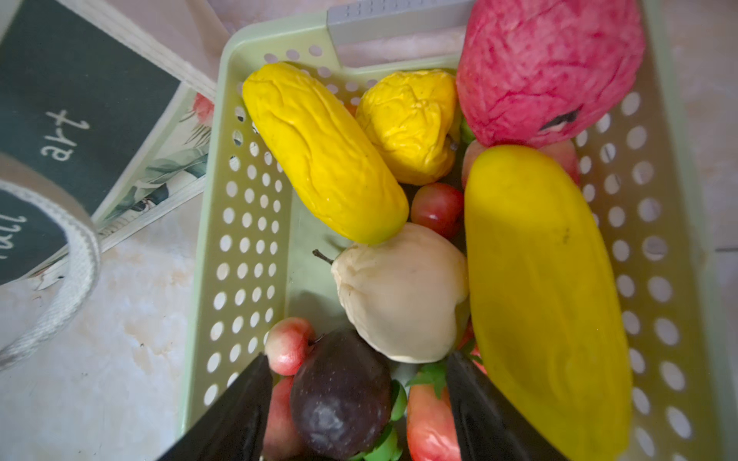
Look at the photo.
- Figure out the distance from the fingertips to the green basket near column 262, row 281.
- About 0.107 meters from the green basket near column 262, row 281.
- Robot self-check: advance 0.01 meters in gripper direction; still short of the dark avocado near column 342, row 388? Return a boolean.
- True
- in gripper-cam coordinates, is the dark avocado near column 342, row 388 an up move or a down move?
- That's a move down.
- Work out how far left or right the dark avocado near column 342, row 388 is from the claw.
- Probably 0.007 meters left.
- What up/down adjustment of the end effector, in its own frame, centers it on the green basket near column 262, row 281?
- You'd move 0.029 meters down.
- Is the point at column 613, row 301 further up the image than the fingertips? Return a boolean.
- True.
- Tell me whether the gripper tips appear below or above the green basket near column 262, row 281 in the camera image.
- In the camera image, the gripper tips are below the green basket near column 262, row 281.
